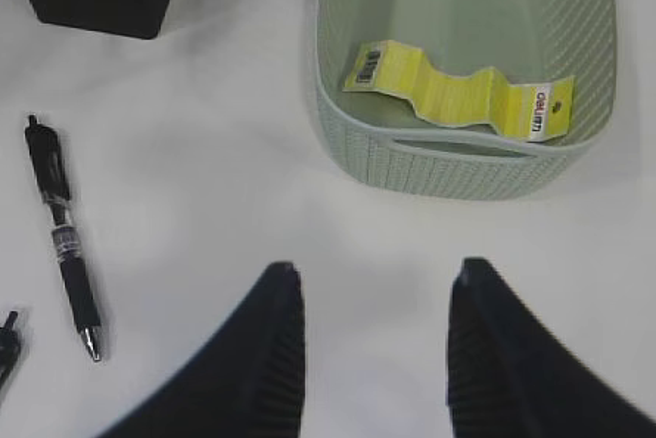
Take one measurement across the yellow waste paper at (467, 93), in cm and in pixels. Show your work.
Real span ≈ 13.0 cm
Edge pixels: (353, 70), (570, 114)
Span in the image = sqrt((570 - 353)^2 + (114 - 70)^2) = 221 px
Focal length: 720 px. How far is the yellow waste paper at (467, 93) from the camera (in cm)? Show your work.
Distance from the camera = focal length * real span / span in the image = 720 * 13.0 / 221 = 42.4 cm
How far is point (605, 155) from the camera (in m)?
0.44
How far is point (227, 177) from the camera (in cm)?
41.1
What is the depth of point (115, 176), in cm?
40.7
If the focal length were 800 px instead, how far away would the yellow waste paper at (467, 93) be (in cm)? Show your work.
Distance from the camera = focal length * real span / span in the image = 800 * 13.0 / 221 = 47.1 cm
